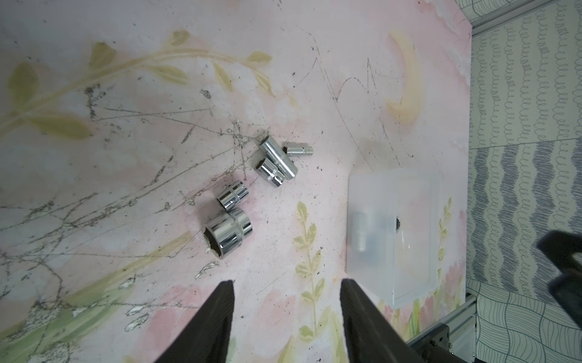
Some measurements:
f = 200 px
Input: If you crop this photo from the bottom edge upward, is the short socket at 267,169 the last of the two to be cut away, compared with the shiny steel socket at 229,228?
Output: yes
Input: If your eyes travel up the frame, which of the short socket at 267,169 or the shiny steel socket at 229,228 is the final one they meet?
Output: the short socket
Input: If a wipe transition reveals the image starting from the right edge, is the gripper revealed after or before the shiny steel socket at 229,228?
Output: before
